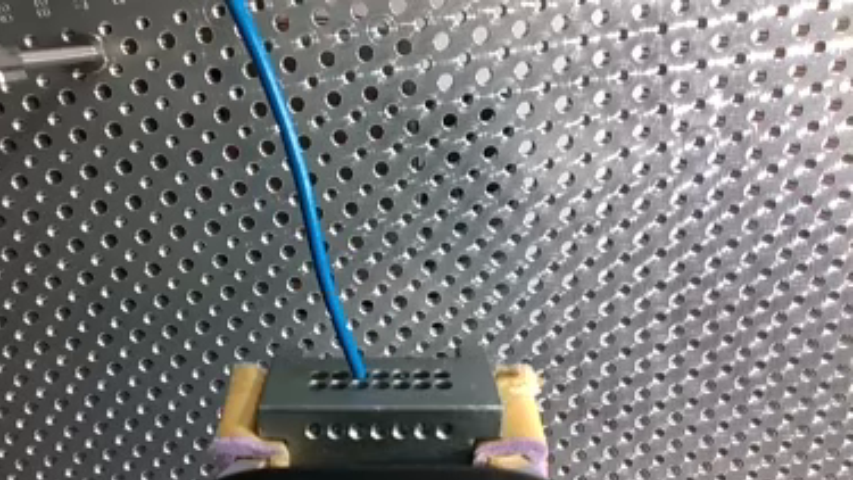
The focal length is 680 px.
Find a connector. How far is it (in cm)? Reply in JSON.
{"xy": [378, 394], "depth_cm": 11.4}
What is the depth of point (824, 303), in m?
0.402
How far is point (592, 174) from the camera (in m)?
0.376
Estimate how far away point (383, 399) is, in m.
0.113
